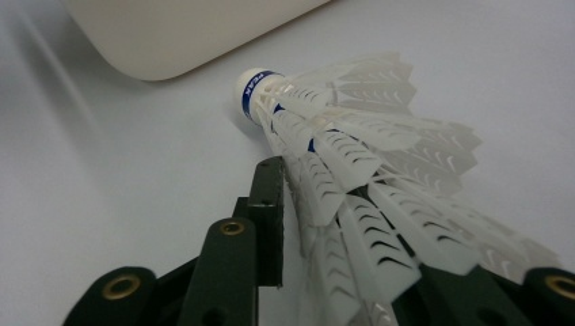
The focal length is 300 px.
point (x=140, y=139) distance from lens (centimetres):
15.3
the shuttlecock at (x=353, y=169) or point (x=176, y=179) in front:
shuttlecock at (x=353, y=169)
d_depth(point (x=204, y=177), point (x=110, y=264)) (centimetres):
2.2
lens-to-point (x=360, y=253) distance (centimetres):
6.5
the shuttlecock at (x=353, y=169) to point (x=360, y=253) dist (centimetres):
2.5
